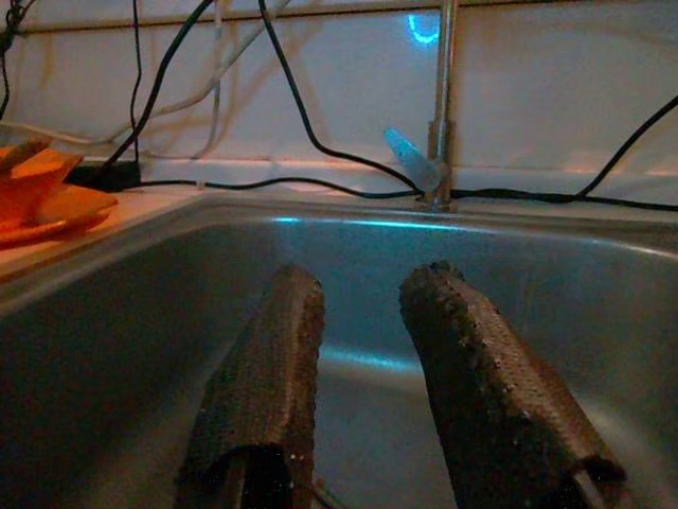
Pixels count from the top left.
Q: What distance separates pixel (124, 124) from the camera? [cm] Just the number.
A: 55.8
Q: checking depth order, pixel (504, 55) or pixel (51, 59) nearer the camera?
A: pixel (504, 55)
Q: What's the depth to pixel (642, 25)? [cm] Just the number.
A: 38.3
